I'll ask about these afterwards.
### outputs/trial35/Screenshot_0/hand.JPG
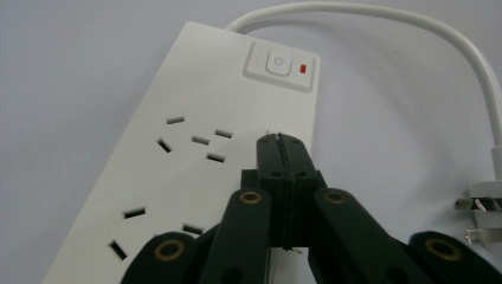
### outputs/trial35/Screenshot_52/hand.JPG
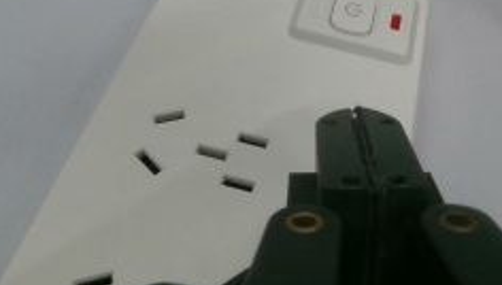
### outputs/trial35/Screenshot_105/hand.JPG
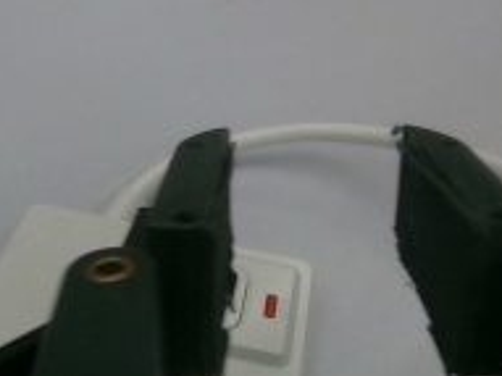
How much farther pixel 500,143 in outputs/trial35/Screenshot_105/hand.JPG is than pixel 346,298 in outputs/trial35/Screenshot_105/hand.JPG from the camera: 5.3 centimetres.
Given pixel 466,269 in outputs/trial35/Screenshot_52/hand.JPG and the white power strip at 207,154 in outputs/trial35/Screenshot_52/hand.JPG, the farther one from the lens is the white power strip at 207,154 in outputs/trial35/Screenshot_52/hand.JPG.
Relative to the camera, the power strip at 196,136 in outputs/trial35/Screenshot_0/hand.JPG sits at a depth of 11.6 centimetres.
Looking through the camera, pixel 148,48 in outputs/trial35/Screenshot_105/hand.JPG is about 25.0 centimetres away.
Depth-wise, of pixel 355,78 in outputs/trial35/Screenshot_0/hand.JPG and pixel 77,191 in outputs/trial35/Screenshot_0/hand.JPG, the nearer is pixel 77,191 in outputs/trial35/Screenshot_0/hand.JPG.
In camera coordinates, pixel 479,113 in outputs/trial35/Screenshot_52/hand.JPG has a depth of 15.3 centimetres.
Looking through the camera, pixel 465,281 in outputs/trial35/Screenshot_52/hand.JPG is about 5.7 centimetres away.
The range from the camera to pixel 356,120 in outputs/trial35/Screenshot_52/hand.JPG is 9.9 centimetres.
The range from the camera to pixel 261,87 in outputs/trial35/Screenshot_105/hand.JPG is 24.3 centimetres.
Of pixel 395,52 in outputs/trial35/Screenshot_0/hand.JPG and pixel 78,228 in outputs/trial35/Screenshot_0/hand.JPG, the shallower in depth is pixel 78,228 in outputs/trial35/Screenshot_0/hand.JPG.
